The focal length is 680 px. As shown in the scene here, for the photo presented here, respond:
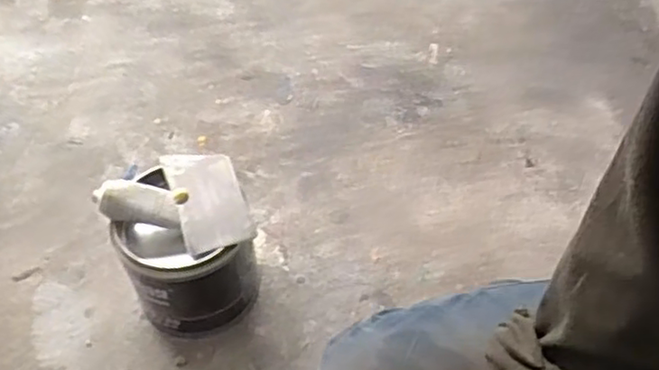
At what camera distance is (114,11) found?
1.16 m

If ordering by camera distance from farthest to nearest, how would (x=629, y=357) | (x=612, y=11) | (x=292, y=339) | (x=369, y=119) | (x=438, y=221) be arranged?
(x=612, y=11), (x=369, y=119), (x=438, y=221), (x=292, y=339), (x=629, y=357)

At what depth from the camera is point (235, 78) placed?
108.0cm

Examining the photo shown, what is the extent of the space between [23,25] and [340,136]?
1.942 feet

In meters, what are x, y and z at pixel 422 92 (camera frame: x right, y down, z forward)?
(0.150, -0.148, 1.086)

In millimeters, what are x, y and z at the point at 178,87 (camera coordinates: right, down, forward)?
(-242, -156, 1085)

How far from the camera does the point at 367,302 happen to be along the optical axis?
2.840 ft

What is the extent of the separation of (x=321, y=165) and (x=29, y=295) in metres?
0.43

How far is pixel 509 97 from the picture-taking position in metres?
1.08

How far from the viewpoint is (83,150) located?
3.284 feet

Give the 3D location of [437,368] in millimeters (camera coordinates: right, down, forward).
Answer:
(78, 133, 488)

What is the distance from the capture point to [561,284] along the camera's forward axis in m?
0.40

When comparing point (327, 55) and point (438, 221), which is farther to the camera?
point (327, 55)

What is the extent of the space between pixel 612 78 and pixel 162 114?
28.30 inches

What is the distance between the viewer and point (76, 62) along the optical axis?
1.10 m

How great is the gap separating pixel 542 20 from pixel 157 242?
783mm

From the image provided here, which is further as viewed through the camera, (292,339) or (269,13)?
(269,13)

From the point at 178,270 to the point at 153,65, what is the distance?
1.647 feet

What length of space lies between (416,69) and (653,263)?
79.7cm

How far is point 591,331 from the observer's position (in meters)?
0.38

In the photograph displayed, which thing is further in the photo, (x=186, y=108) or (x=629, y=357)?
(x=186, y=108)

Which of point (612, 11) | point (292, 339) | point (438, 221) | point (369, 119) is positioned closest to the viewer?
point (292, 339)

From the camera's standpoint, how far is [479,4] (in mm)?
1202
